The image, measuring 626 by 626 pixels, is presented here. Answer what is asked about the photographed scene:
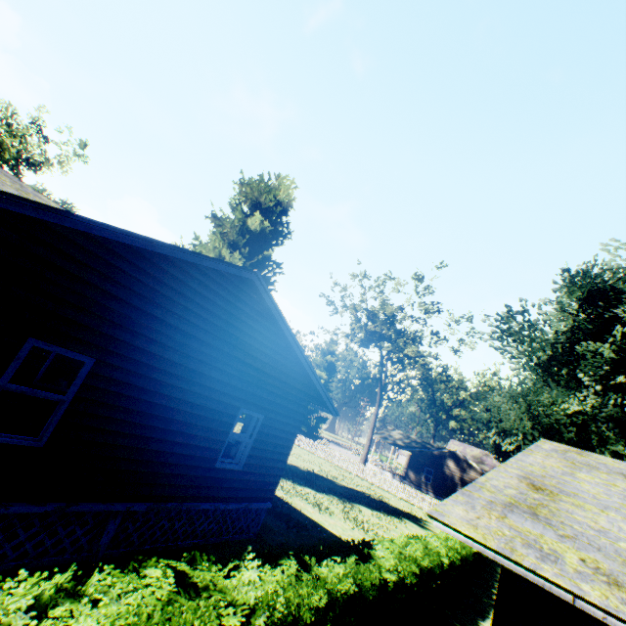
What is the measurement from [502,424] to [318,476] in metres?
28.4

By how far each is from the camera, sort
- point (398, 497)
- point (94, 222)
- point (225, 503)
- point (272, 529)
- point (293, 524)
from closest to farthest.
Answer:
point (94, 222) < point (225, 503) < point (272, 529) < point (293, 524) < point (398, 497)

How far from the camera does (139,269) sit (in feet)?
20.0

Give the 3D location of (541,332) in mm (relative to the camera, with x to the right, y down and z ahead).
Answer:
(14594, 1219, 20000)

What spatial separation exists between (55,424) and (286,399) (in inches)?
238

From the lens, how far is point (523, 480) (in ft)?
17.9

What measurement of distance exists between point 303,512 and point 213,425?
9.29 m

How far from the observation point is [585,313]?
675 inches

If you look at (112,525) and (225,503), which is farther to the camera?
(225,503)

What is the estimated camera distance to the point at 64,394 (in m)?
13.2

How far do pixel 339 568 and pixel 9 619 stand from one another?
506cm

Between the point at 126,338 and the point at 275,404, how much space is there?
16.4 feet

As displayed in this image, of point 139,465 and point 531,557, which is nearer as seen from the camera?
point 531,557

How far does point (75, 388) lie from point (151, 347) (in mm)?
1414

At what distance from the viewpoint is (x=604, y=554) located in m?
3.58

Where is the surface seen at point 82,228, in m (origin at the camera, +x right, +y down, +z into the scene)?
(-3.58, -1.32, 4.87)

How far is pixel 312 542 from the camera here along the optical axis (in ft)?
37.6

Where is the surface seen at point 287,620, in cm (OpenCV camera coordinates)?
(-36, 430, 438)

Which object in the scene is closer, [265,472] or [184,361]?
[184,361]

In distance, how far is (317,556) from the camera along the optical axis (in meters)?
6.32

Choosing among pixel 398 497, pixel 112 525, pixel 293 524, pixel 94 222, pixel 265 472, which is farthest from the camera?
pixel 398 497

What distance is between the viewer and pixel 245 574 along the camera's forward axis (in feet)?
14.8

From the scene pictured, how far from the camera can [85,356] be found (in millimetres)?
5566
